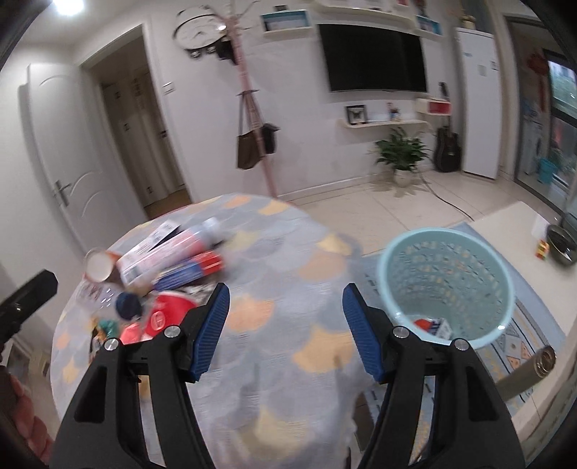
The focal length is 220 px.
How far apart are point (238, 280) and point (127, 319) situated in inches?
6.46

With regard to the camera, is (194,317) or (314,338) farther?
(314,338)

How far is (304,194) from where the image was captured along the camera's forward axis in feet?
6.48

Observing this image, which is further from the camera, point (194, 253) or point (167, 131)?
point (167, 131)

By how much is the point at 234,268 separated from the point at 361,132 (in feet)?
6.15

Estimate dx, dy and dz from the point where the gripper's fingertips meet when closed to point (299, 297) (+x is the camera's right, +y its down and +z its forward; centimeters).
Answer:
(1.1, 3.0, 10.1)

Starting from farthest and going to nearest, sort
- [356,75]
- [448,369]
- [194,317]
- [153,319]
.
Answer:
[356,75], [153,319], [194,317], [448,369]

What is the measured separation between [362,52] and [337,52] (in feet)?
0.76

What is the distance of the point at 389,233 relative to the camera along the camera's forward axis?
1.38m

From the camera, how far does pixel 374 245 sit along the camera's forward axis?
1318 millimetres

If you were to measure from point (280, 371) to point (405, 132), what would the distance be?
7.452 feet

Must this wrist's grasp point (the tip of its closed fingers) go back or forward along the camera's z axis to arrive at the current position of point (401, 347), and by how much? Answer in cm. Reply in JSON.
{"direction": "back", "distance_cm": 6.7}

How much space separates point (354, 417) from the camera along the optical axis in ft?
0.42

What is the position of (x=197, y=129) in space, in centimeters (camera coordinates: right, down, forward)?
(-71.7, -83.3, 151.2)

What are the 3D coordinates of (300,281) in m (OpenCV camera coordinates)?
(0.013, 0.053, 0.246)

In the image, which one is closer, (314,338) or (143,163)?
(314,338)

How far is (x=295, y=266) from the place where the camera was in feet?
0.87

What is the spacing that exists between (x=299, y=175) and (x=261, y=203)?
154.7 cm

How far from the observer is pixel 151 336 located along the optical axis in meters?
0.19

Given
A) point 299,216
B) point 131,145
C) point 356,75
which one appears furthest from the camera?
point 131,145

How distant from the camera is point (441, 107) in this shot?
1545 mm

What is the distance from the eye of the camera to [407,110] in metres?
1.67

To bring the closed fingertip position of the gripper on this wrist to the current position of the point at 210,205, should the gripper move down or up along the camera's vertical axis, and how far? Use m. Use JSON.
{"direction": "up", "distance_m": 0.099}

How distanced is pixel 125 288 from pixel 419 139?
93.00 inches

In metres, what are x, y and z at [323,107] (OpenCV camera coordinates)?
(0.288, -1.036, 1.582)

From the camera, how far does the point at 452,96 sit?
1.57 m

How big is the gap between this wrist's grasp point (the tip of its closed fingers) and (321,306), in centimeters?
9.8
